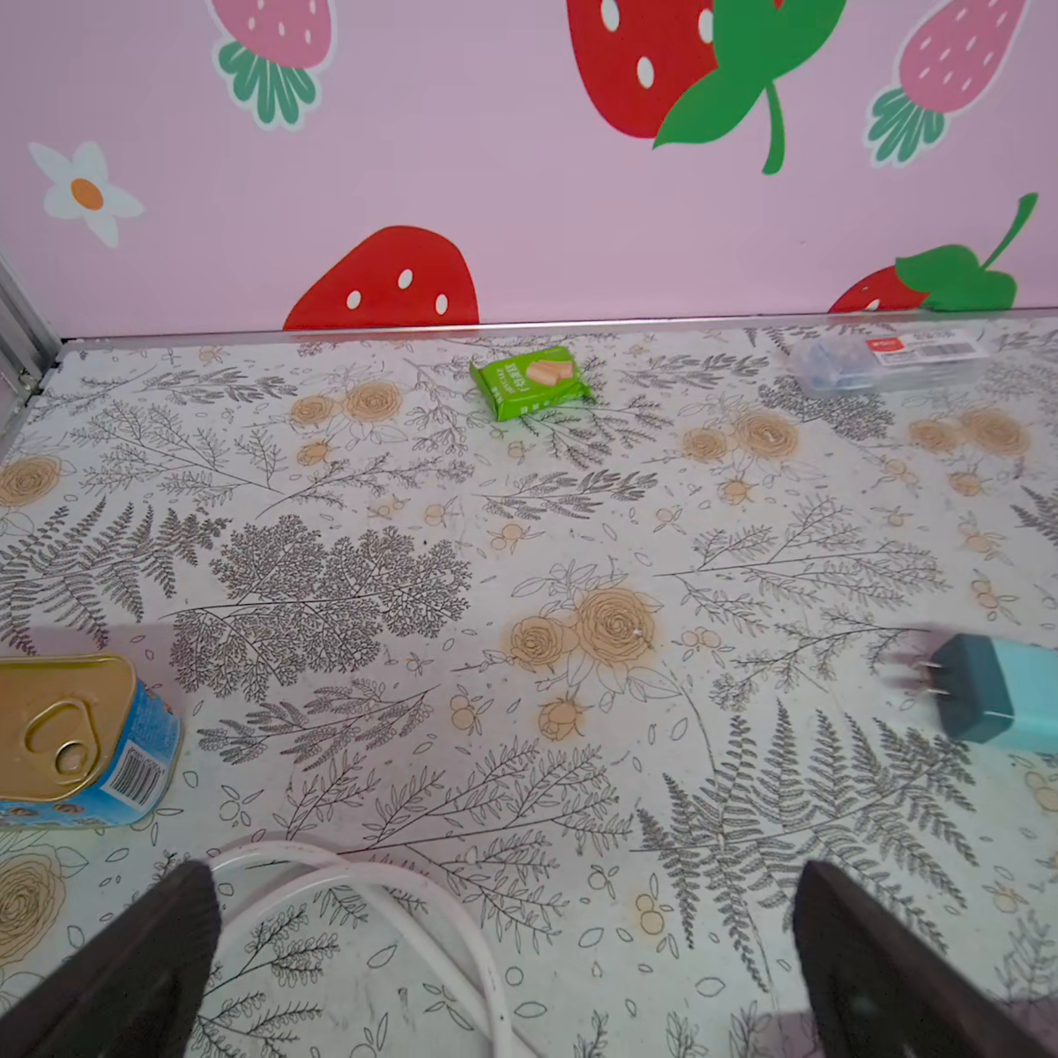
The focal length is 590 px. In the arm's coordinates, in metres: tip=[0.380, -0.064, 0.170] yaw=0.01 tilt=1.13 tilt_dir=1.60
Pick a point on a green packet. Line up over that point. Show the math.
Green packet: pixel (525, 383)
Spot straight below the gripper: (516, 988)
Error right in the picture ≈ 0.010 m
Error up in the picture ≈ 0.305 m
Picture right, in the arm's axes = (cos(yaw), sin(yaw)) = (cos(0.01), sin(0.01)) = (1.000, 0.010)
Picture up, in the arm's axes = (-sin(yaw), cos(yaw)) = (-0.010, 1.000)
Move = error right × picture right + error up × picture up = 0.010 × (1.000, 0.010) + 0.305 × (-0.010, 1.000) = (0.007, 0.305) m
Goal = tip + move = (0.380, -0.064) + (0.007, 0.305) = (0.387, 0.241) m
Length of the move = √(0.007² + 0.305²) = 0.305 m
Lined up to begin with (within 0.02 m)? 0.305 ≥ 0.02, so no
